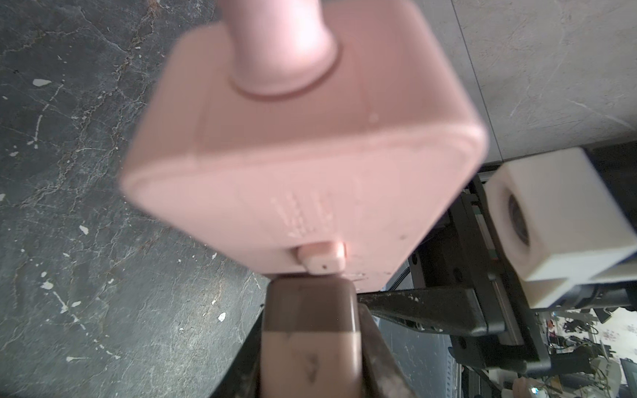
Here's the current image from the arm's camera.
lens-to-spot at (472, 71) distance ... 480 mm
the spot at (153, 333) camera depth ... 203 mm
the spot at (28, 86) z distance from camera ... 159 mm
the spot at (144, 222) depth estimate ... 204 mm
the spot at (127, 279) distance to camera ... 193 mm
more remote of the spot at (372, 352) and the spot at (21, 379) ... the spot at (21, 379)
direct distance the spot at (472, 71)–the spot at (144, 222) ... 587 mm
